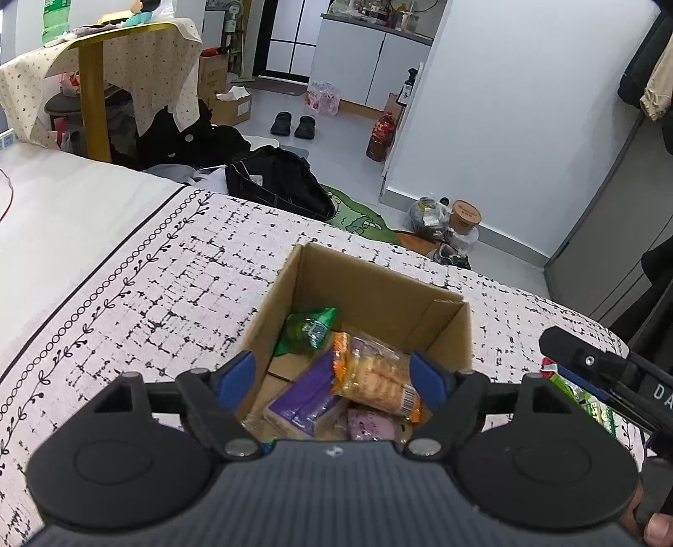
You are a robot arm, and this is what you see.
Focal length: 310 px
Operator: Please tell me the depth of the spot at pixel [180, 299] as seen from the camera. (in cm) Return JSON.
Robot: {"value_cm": 30.6}
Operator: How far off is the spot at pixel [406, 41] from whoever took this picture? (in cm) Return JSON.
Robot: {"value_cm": 172.0}
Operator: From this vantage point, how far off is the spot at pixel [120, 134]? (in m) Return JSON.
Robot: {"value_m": 1.077}
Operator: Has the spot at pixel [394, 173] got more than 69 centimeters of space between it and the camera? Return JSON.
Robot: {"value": true}
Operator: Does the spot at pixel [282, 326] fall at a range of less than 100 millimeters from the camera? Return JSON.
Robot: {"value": false}
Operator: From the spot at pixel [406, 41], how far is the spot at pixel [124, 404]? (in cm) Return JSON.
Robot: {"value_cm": 247.6}
